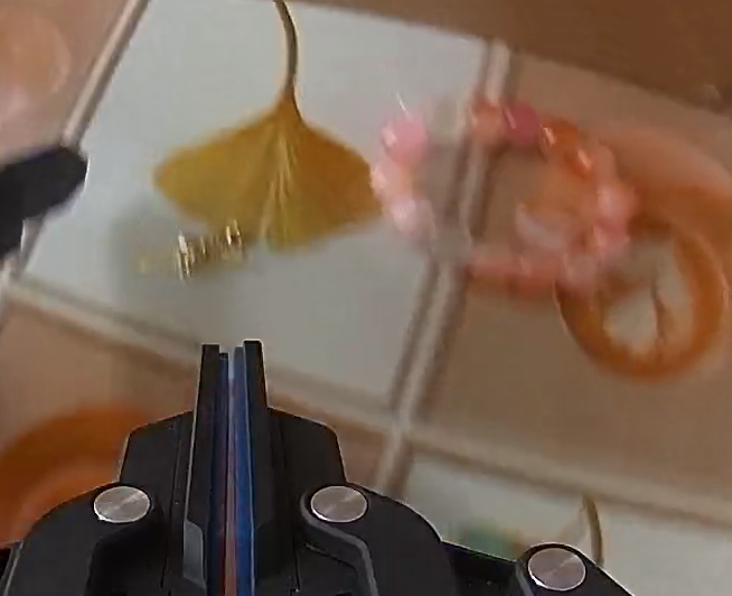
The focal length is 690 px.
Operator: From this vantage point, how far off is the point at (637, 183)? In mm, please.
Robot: 169 millimetres
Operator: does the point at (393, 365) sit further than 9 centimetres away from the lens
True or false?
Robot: true
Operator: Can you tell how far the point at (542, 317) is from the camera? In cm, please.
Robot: 16.2 centimetres
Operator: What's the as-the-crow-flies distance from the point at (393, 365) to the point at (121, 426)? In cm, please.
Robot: 6.6 centimetres
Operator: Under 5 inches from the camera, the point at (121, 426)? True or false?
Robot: false
